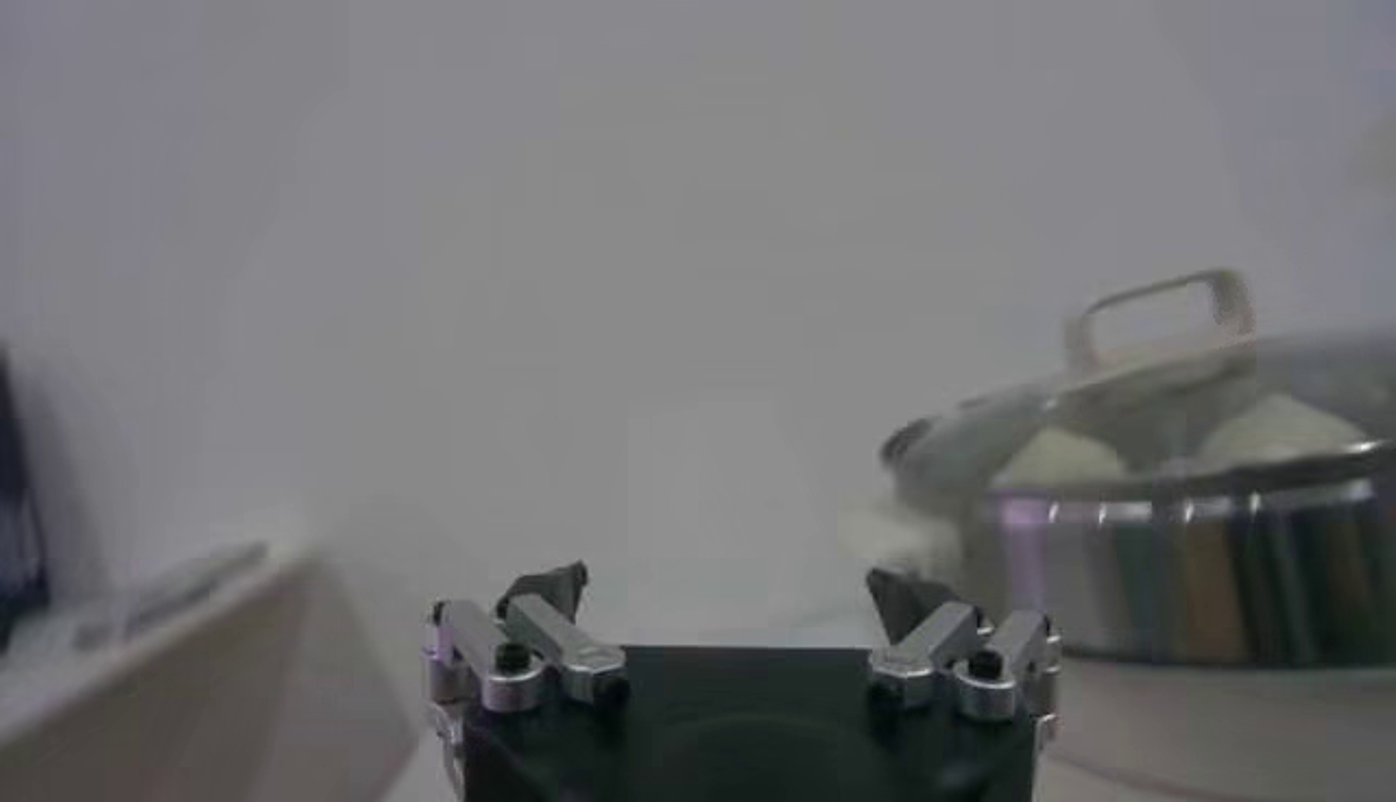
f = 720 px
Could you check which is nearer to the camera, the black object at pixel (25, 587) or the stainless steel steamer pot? the stainless steel steamer pot
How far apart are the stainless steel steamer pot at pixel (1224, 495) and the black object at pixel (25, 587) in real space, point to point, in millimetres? 914 mm
